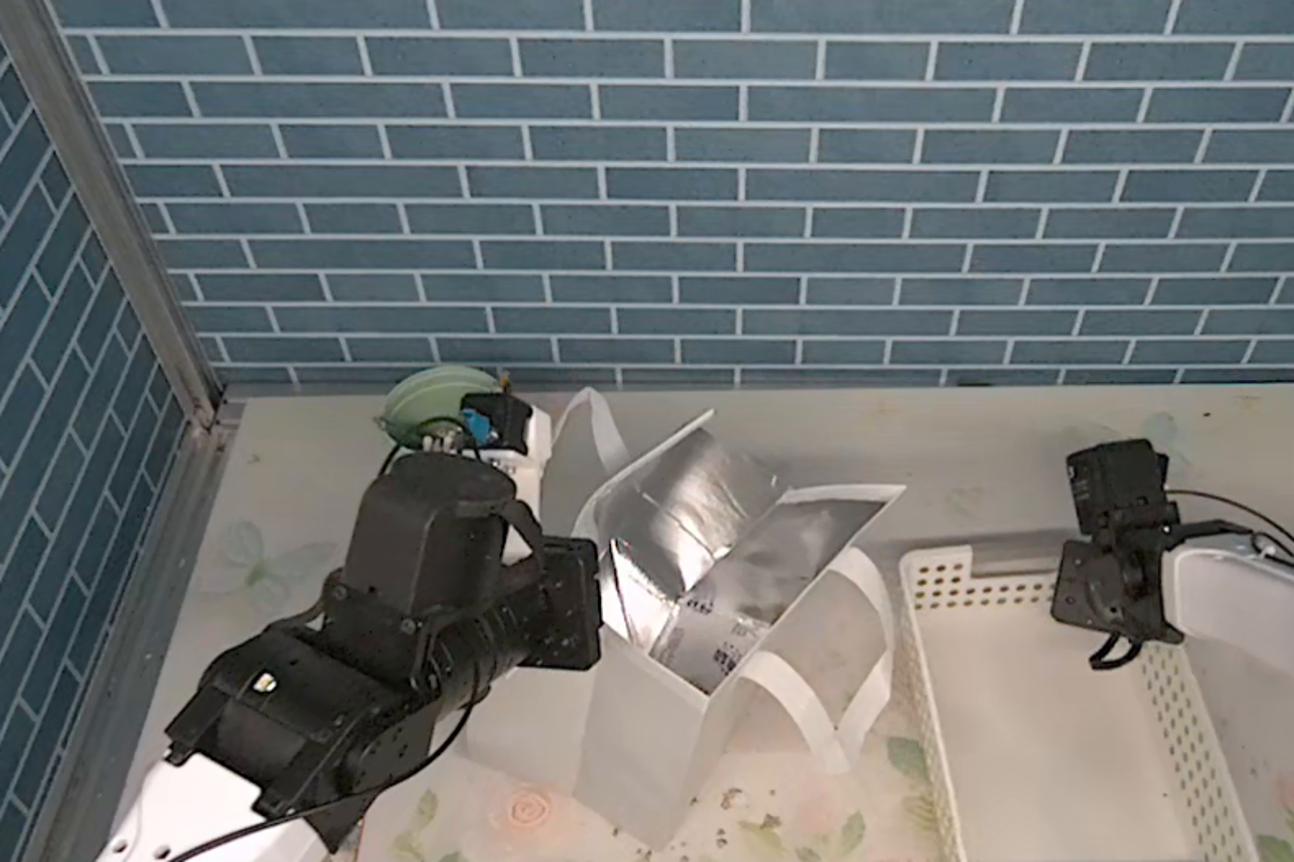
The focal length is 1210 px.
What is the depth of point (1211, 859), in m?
0.892
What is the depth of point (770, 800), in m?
0.955
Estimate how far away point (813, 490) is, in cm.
82.3
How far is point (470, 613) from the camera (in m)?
0.547
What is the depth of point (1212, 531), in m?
0.779
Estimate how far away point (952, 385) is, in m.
1.283
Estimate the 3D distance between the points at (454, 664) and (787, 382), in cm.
76.3
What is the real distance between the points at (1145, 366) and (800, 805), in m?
0.619
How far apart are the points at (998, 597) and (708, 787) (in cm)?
30.1
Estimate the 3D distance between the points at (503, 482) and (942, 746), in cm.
46.4
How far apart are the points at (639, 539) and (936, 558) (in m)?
0.249
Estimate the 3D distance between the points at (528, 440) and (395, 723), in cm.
19.6
